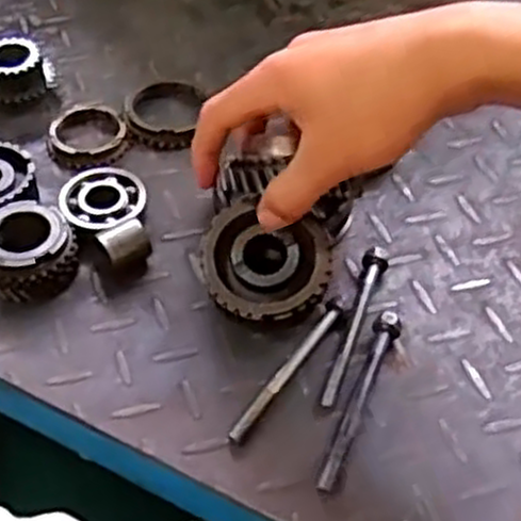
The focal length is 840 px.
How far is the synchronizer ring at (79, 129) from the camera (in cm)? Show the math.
Opposite edges: (47, 136), (129, 136)
Actual span ~ 5.4 cm
Span in pixels = 129 - 47 = 82 px
Distance from the camera = focal length * actual span / span in pixels = 840 * 5.4 / 82 = 55.3 cm
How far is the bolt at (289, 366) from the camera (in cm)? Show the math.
Opposite edges: (340, 304), (229, 444)
Actual span ~ 9.0 cm
Span in pixels = sqrt((340 - 229)**2 + (444 - 304)**2) = 179 px
Distance from the camera = focal length * actual span / span in pixels = 840 * 9.0 / 179 = 42.2 cm
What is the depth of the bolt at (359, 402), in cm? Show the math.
Opposite edges: (393, 312), (320, 492)
Actual span ~ 9.4 cm
Span in pixels = sqrt((393 - 320)**2 + (492 - 312)**2) = 194 px
Distance from the camera = focal length * actual span / span in pixels = 840 * 9.4 / 194 = 40.7 cm
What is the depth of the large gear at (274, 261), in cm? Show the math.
Opposite edges: (201, 260), (333, 260)
Actual span ~ 6.9 cm
Span in pixels = 333 - 201 = 132 px
Distance from the camera = focal length * actual span / span in pixels = 840 * 6.9 / 132 = 43.9 cm
